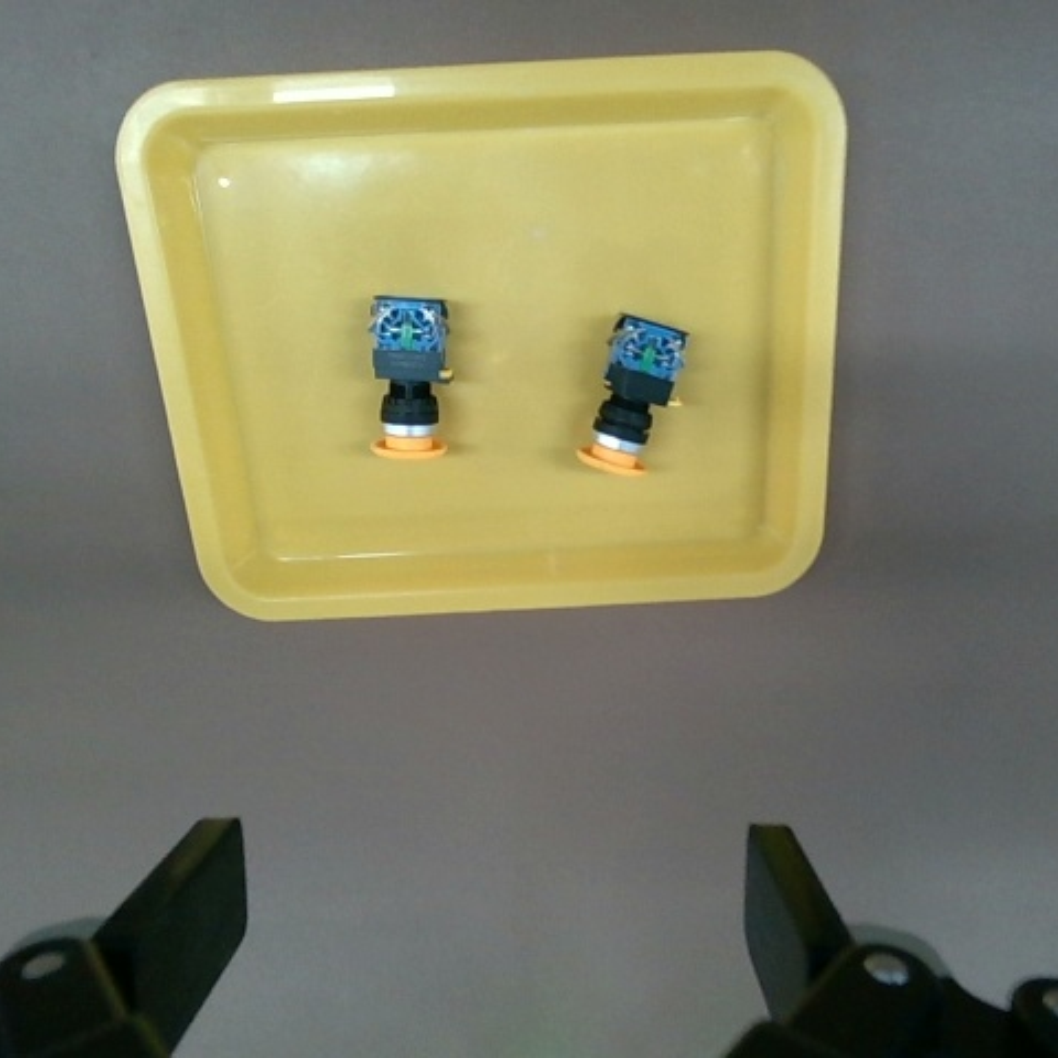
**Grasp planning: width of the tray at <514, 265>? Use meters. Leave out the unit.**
0.337

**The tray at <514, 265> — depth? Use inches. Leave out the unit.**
17.0

